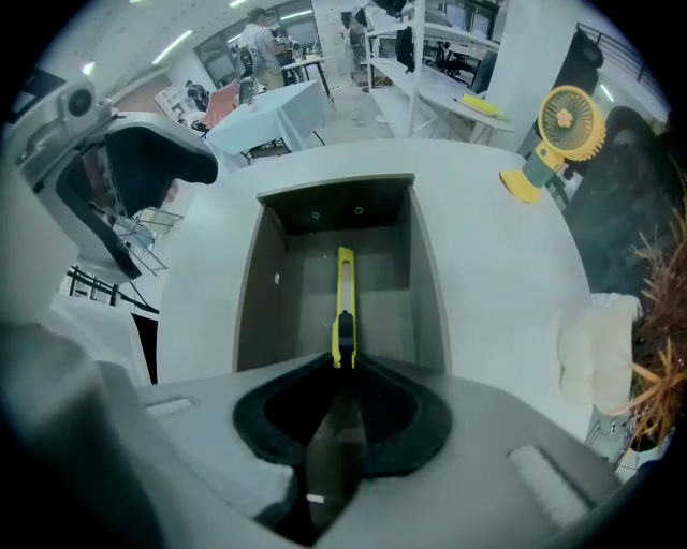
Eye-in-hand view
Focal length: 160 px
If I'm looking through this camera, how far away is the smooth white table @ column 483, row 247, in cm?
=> 12.7 centimeters
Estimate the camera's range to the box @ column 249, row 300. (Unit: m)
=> 0.093 meters
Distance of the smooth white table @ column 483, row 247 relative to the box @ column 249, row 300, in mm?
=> 201 millimeters
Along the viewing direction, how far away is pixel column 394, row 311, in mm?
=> 117 millimeters
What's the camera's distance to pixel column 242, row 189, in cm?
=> 20.0 centimeters
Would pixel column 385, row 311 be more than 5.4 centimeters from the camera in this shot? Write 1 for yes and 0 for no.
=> 1
